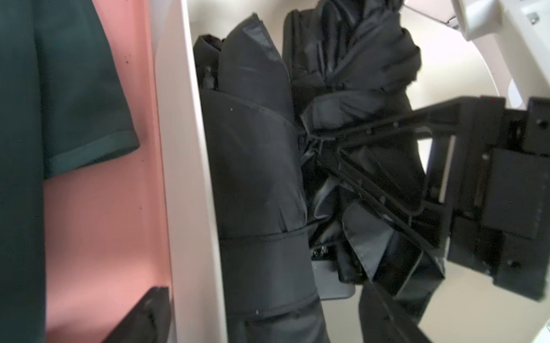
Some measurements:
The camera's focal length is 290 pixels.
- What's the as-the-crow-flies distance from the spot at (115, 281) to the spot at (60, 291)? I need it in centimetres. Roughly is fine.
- Looks like 2 centimetres.
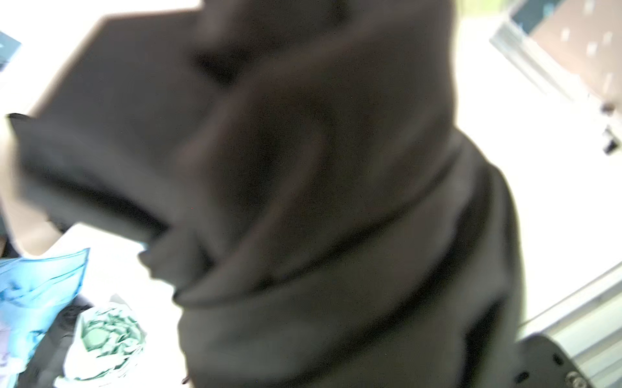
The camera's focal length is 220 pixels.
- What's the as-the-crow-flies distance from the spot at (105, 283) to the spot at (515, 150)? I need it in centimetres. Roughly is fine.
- Looks like 58 centimetres.
